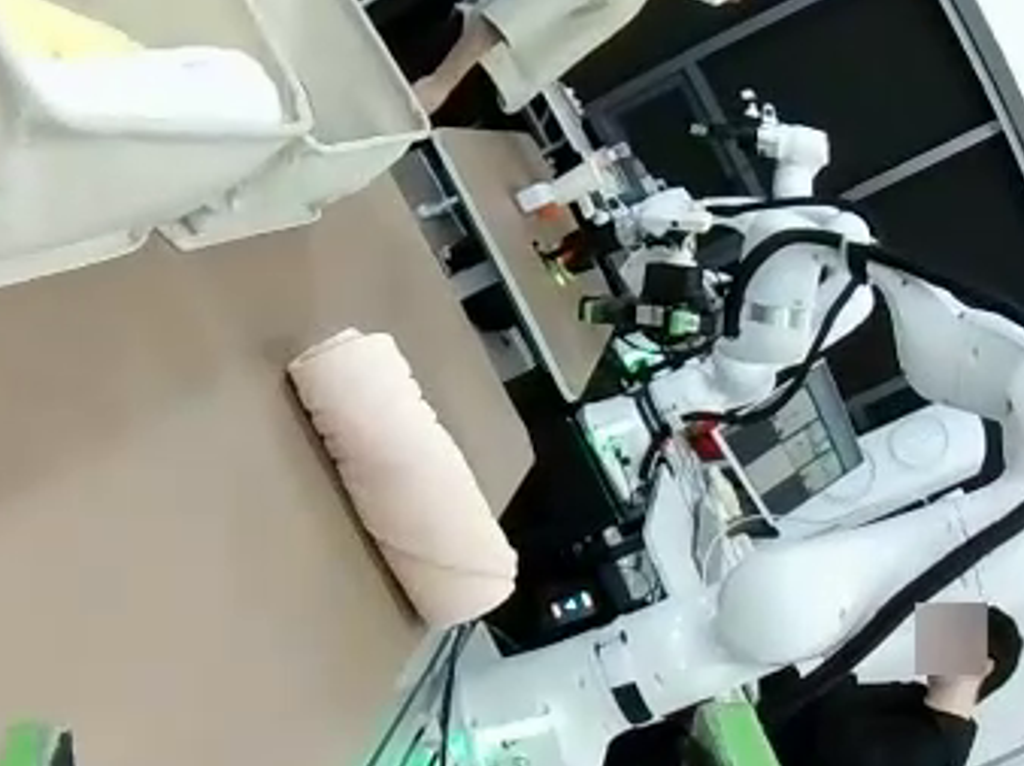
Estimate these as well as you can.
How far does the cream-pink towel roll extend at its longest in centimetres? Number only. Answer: 21.1
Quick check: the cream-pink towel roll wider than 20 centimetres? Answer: No
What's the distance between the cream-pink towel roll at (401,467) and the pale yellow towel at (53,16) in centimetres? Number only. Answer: 36.3
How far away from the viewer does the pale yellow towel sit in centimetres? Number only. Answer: 52.6
